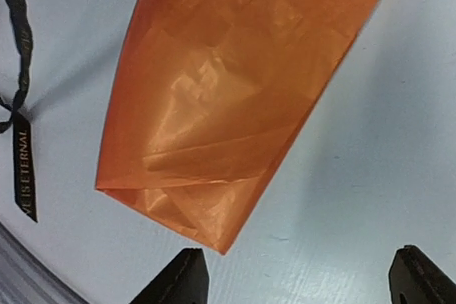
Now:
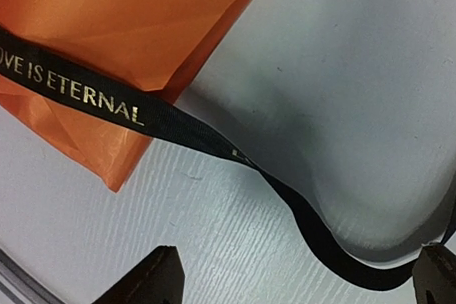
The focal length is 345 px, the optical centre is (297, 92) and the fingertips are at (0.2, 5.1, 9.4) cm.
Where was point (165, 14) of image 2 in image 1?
[257, 127]
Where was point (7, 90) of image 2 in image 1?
[125, 186]
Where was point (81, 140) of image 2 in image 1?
[196, 219]
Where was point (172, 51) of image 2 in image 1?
[265, 151]
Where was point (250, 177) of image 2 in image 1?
[324, 233]
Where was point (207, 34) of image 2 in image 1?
[288, 138]
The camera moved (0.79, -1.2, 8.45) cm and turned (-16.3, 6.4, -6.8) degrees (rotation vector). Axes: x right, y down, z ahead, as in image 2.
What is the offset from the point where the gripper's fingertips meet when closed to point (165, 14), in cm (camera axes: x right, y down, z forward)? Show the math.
Same point in image 1: (257, 127)
Lens distortion: too large to triangulate
Estimated depth ≈ 15.0 cm
Right of the camera ≈ -6.1 cm
Down from the camera ≈ -3.6 cm
Offset = (right, down, depth) - fingertips = (-6.1, -3.6, 15.0) - (0.2, 5.1, 9.4) = (-6.3, -8.7, 5.6) cm
Would the fingertips close on that exact spot? no
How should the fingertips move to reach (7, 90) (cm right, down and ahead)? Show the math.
Same point in image 1: (125, 186)
Lens distortion: too large to triangulate
Estimated depth ≈ 16.0 cm
Right of the camera ≈ -17.8 cm
Down from the camera ≈ -0.1 cm
Offset = (right, down, depth) - fingertips = (-17.8, -0.1, 16.0) - (0.2, 5.1, 9.4) = (-18.0, -5.2, 6.6) cm
Would the fingertips close on that exact spot? no
